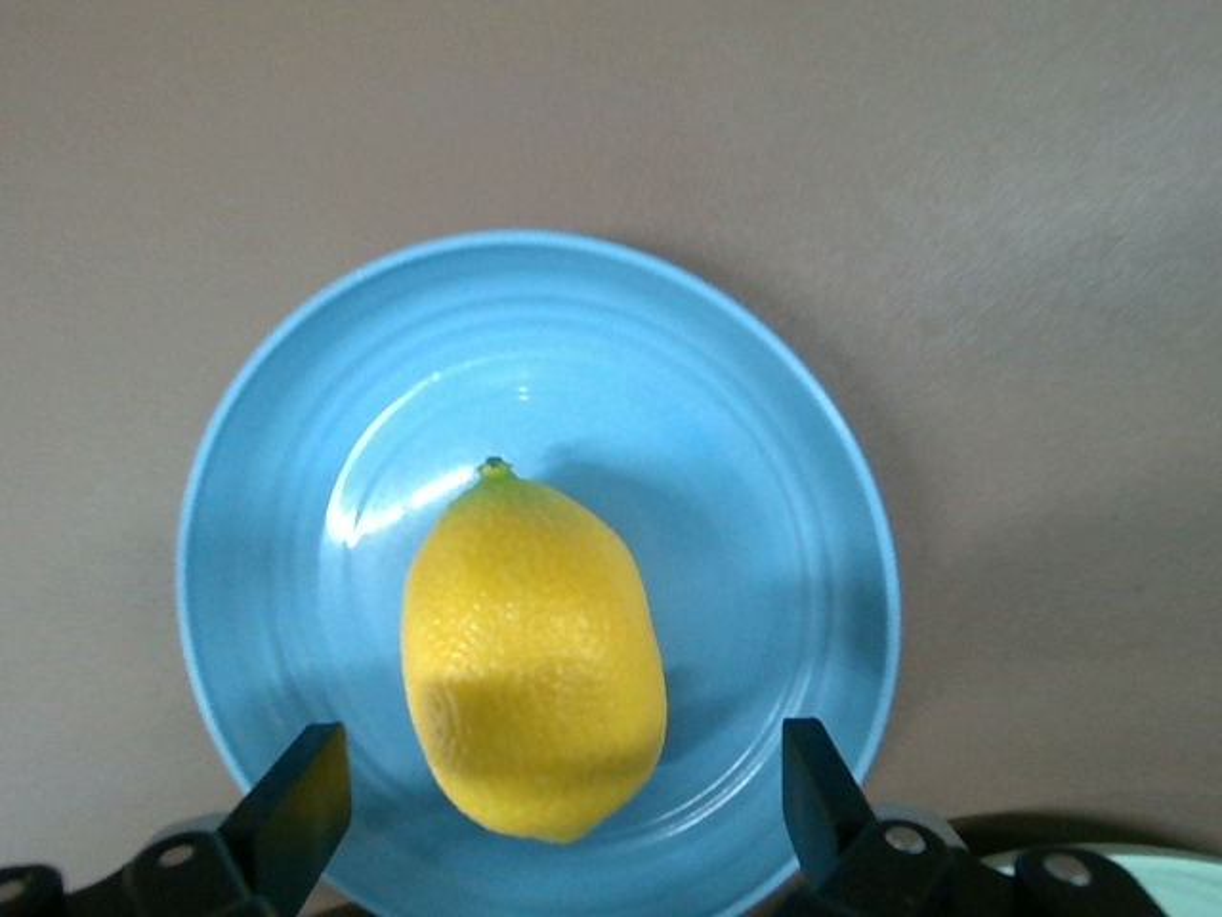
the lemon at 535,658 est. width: 5.7 centimeters
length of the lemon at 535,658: 8.7 centimeters
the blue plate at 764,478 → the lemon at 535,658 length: 7.5 centimeters
